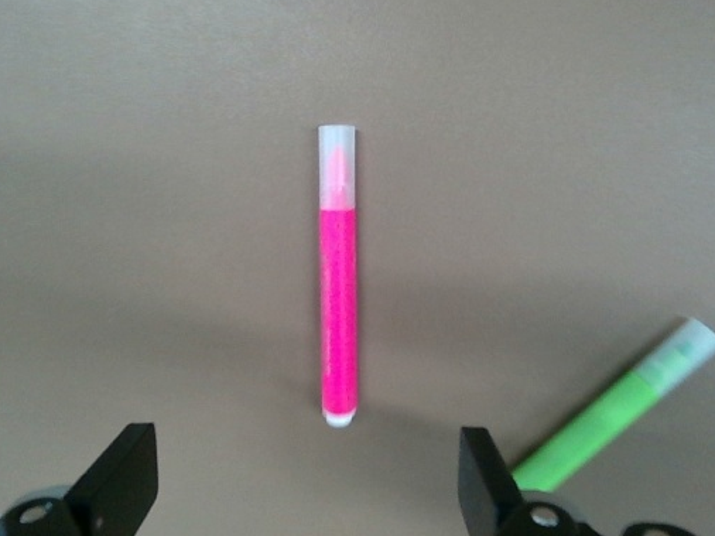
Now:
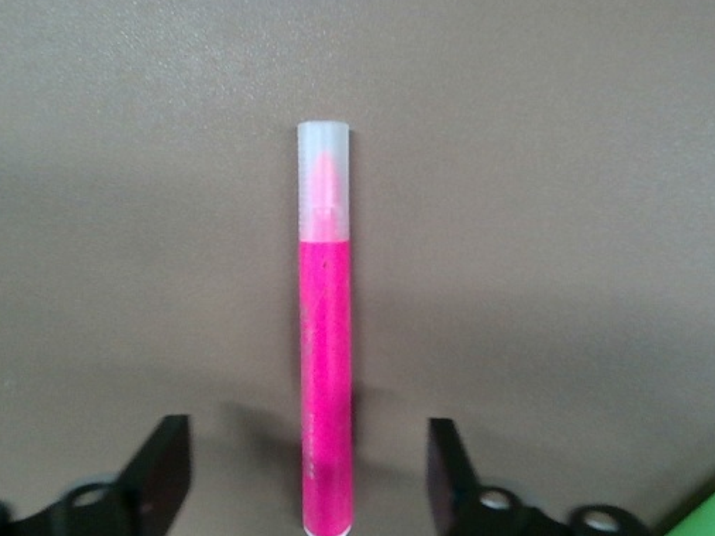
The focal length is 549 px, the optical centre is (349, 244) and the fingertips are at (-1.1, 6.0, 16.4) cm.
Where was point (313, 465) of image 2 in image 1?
[329, 367]
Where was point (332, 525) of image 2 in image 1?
[342, 406]
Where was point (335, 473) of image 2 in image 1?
[344, 372]
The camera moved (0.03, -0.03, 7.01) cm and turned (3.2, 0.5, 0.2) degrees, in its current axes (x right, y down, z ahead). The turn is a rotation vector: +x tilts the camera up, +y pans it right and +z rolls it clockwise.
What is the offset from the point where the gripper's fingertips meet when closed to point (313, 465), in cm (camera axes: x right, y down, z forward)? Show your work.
Same point in image 1: (329, 367)
Lens distortion: small
Without the rotation = (329, 367) rotated by (-3.2, -0.5, -0.2) degrees = (324, 400)
Shift in y = 400 - 465 = -65 px
Pixels from centre = 400 - 244 = 156 px
Depth = (focal length * move down - pixels from centre * move ahead) / shift = (549 * (-0.03) - 156 * 7.01) / (-65) = (-16.47 - 1093.56) / (-65) = -1110.03 / (-65) = 17.1 cm
Right of the camera = (x - centre x) * depth / focal length = (313 - 349) * 17.1 / 549 = -1.1 cm
Down from the camera = (y - centre y) * depth / focal length = (465 - 244) * 17.1 / 549 = 6.9 cm
Offset = (right, down, depth) - fingertips = (-1.1, 6.9, 17.1) - (-1.1, 6.0, 16.4) = (0.0, 0.9, 0.7) cm
Between the fingers? maybe
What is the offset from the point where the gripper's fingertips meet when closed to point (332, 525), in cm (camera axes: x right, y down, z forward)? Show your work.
Same point in image 1: (342, 406)
Lens distortion: small
Without the rotation = (342, 406) rotated by (-3.2, -0.5, -0.2) degrees = (338, 440)
Shift in y = 440 - 525 = -85 px
Pixels from centre = 440 - 244 = 196 px
Depth = (focal length * move down - pixels from centre * move ahead) / shift = (549 * (-0.03) - 196 * 7.01) / (-85) = (-16.47 - 1373.96) / (-85) = -1390.43 / (-85) = 16.4 cm
Right of the camera = (x - centre x) * depth / focal length = (332 - 349) * 16.4 / 549 = -0.5 cm
Down from the camera = (y - centre y) * depth / focal length = (525 - 244) * 16.4 / 549 = 8.4 cm
Offset = (right, down, depth) - fingertips = (-0.5, 8.4, 16.4) - (-1.1, 6.0, 16.4) = (0.6, 2.4, 0.0) cm
Between the fingers? no
